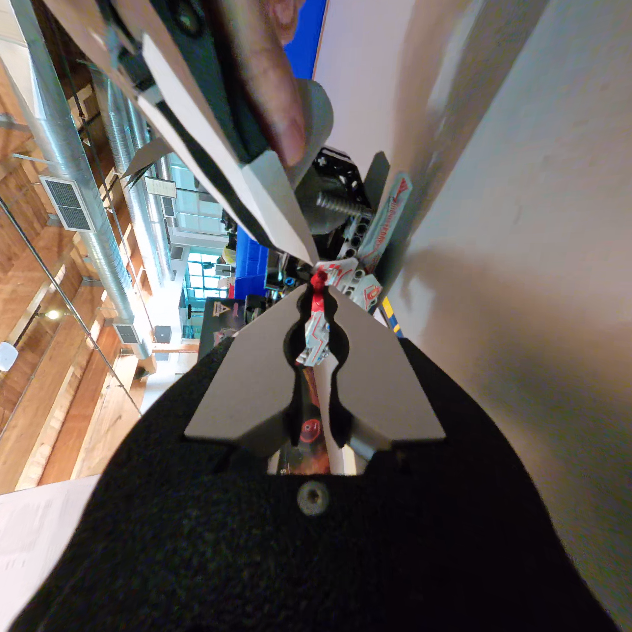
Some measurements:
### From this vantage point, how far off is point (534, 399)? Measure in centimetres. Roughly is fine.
9 cm

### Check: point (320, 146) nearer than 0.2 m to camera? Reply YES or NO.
YES

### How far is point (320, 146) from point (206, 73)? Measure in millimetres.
58 mm

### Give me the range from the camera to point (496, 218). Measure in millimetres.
109 mm

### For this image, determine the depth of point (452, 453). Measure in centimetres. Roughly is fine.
6 cm

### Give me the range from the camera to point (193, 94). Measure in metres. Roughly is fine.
0.08 m

